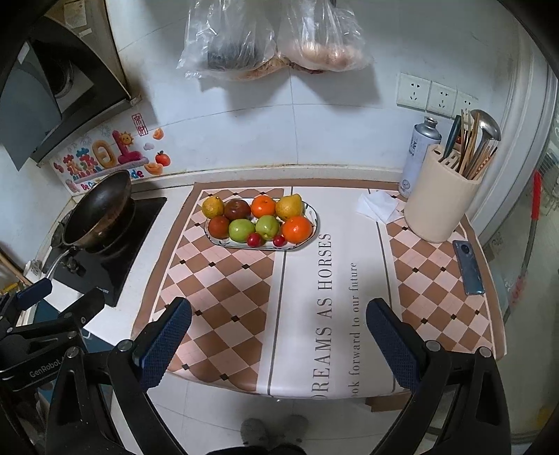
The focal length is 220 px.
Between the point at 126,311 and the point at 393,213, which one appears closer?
the point at 126,311

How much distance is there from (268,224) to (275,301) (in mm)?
163

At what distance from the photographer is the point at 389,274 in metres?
0.417

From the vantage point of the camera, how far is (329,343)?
35.0cm

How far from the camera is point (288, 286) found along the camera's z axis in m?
0.432

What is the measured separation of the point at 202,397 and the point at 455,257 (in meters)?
1.282

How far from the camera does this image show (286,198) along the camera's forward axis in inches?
19.40

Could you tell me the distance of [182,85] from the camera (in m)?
0.418

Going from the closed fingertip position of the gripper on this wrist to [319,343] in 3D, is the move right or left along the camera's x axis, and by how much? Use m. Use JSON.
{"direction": "right", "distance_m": 0.074}

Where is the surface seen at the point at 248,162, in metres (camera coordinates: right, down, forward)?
(-0.089, -0.226, 0.623)

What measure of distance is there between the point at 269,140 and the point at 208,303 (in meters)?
0.444

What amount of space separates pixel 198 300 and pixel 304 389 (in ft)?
0.925

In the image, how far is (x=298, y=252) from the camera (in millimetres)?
478

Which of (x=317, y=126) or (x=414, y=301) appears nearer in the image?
(x=414, y=301)

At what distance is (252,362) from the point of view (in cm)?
34.4

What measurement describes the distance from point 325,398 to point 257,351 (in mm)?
155

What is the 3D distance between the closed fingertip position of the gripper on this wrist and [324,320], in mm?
289

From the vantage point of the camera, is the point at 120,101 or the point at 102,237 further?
the point at 102,237

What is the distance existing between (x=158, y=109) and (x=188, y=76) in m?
0.165

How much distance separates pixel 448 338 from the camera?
0.302m

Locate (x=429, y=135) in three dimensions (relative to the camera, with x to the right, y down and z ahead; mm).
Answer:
(366, -246, 382)

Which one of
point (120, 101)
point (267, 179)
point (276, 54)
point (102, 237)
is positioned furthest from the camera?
point (267, 179)

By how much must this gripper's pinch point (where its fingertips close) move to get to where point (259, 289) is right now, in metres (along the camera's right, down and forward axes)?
(-0.039, 0.069, 0.305)

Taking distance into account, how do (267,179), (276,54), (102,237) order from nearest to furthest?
1. (276,54)
2. (102,237)
3. (267,179)

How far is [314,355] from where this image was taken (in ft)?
1.117

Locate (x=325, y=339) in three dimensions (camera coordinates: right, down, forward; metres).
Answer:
(0.087, 0.185, 0.356)

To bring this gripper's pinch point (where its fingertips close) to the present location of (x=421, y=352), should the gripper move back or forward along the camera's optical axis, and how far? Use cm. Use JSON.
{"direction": "back", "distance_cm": 6.6}
